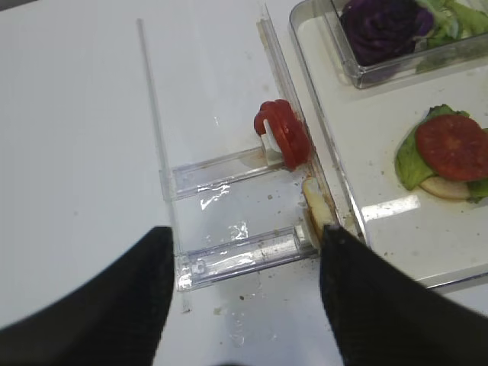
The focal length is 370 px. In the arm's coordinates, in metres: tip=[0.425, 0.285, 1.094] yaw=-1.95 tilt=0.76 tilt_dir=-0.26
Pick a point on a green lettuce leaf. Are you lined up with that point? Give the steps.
Green lettuce leaf: pixel (412, 169)
Spot straight below the gripper: (275, 295)
Offset right in the image ≈ 0.150 m
Offset up in the image ≈ 0.121 m
Image right, in the arm's axes = (cos(yaw), sin(yaw)) = (cos(-1.95), sin(-1.95)) = (-0.370, -0.929)
Image up, in the arm's axes = (-sin(yaw), cos(yaw)) = (0.929, -0.370)
Move = offset right × image right + offset up × image up = 0.150 × (-0.370, -0.929) + 0.121 × (0.929, -0.370) = (0.057, -0.184) m
Target = tip + move = (0.425, 0.285) + (0.057, -0.184) = (0.482, 0.101) m
Distance to move = √(0.057² + (-0.184)²) = 0.193 m
Lined up (within 0.02 m)? 0.193 ≥ 0.02, so no
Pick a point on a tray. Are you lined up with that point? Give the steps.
Tray: pixel (432, 236)
Spot straight below the gripper: (275, 295)
Offset right in the image ≈ 0.162 m
Offset up in the image ≈ 0.054 m
Image right, in the arm's axes = (cos(yaw), sin(yaw)) = (cos(-1.95), sin(-1.95)) = (-0.370, -0.929)
Image up, in the arm's axes = (-sin(yaw), cos(yaw)) = (0.929, -0.370)
Move = offset right × image right + offset up × image up = 0.162 × (-0.370, -0.929) + 0.054 × (0.929, -0.370) = (-0.010, -0.170) m
Target = tip + move = (0.425, 0.285) + (-0.010, -0.170) = (0.415, 0.115) m
Distance to move = √((-0.010)² + (-0.170)²) = 0.170 m
Lined up (within 0.02 m)? 0.170 ≥ 0.02, so no
